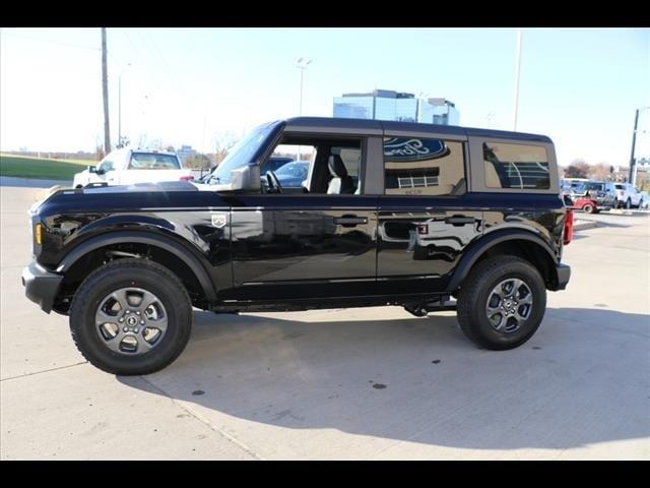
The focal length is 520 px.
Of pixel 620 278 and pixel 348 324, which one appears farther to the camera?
pixel 620 278

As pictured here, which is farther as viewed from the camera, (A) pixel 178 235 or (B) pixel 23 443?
(A) pixel 178 235

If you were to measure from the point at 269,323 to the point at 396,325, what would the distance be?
1.30m

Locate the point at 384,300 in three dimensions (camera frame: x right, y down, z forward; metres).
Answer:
(0.50, 0.48, 4.40)

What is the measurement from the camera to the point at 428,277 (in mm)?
4434

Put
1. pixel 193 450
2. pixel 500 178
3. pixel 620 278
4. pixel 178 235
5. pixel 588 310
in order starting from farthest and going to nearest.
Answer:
pixel 620 278
pixel 588 310
pixel 500 178
pixel 178 235
pixel 193 450

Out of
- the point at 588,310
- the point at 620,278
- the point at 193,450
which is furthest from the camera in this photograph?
the point at 620,278

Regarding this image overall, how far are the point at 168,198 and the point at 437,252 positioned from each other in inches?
87.4

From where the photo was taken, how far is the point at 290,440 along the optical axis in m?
3.03

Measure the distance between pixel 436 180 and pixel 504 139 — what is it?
2.58 feet

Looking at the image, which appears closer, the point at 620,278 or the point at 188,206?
the point at 188,206

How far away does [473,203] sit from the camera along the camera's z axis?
444 centimetres

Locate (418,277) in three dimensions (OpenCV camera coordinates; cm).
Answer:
(80, 28, 441)

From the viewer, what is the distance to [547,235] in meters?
4.68

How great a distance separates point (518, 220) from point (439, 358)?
1396 millimetres

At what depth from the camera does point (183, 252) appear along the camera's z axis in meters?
3.85

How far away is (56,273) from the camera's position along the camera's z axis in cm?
372

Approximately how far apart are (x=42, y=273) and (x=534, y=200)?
13.3ft

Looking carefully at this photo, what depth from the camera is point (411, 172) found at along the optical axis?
4348mm

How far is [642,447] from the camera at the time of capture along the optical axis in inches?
119

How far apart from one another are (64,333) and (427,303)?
3342 mm

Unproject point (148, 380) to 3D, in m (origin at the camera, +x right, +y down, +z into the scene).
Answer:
(-1.30, 1.01, 3.83)

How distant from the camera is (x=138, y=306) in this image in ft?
12.6
